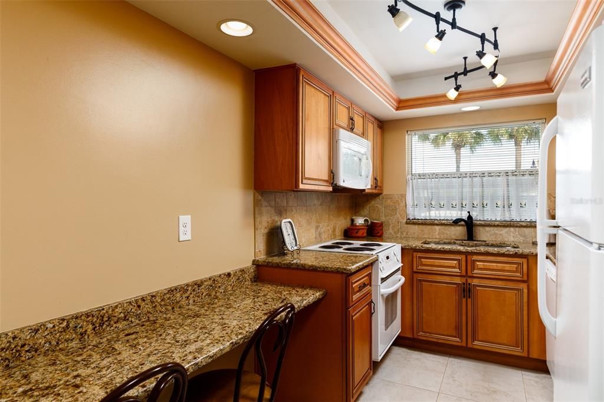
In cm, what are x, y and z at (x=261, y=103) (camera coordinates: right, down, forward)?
(-27, -63, 231)

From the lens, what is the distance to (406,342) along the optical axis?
3207mm

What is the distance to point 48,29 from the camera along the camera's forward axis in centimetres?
125

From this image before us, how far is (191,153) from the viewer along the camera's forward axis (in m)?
1.85

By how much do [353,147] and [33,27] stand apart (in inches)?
82.0

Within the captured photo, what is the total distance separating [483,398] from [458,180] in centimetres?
193

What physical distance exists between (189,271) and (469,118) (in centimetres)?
298

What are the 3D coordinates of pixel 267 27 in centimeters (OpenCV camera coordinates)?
(-17, -85, 174)

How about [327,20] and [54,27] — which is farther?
[327,20]

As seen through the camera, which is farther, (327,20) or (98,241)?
(327,20)

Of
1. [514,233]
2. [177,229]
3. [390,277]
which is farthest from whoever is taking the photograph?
[514,233]

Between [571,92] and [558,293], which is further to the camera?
[558,293]

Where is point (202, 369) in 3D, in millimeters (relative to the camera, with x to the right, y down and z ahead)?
(-523, 885, 1863)

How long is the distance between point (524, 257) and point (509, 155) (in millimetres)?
1041

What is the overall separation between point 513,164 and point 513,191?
25cm

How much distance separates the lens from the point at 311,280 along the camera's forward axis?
7.12 ft

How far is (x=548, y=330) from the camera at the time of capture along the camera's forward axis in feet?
4.11

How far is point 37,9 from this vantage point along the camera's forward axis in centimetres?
122

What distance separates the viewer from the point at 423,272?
310 centimetres

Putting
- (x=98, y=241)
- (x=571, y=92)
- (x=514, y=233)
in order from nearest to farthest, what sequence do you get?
(x=571, y=92) < (x=98, y=241) < (x=514, y=233)

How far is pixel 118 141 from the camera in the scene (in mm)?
1491

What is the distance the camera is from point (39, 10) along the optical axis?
123 cm

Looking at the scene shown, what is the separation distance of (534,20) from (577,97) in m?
1.88
